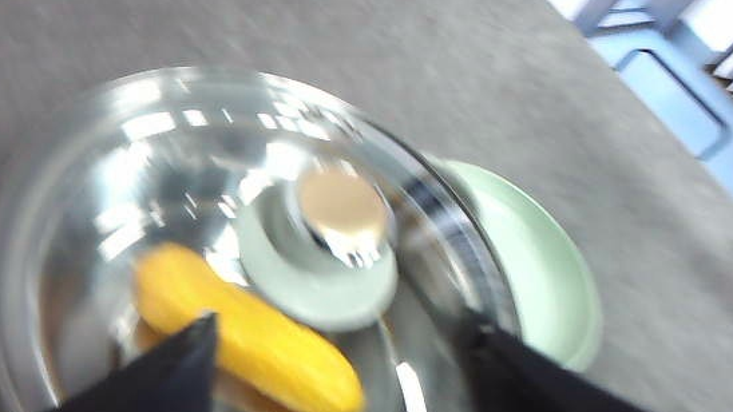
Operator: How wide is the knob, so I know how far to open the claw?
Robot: 4.1 cm.
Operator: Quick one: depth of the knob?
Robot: 23.0 cm.
